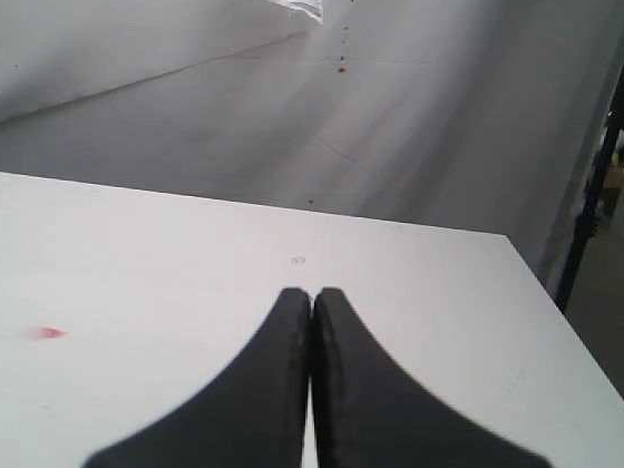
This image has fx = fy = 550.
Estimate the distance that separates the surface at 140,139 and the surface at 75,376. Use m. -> 0.618
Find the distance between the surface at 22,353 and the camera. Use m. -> 0.414
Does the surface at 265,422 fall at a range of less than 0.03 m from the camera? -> no
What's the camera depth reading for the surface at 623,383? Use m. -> 1.618
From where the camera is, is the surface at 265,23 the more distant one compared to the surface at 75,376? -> yes
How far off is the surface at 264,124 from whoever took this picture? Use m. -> 0.948
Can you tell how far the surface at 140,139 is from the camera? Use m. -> 0.946
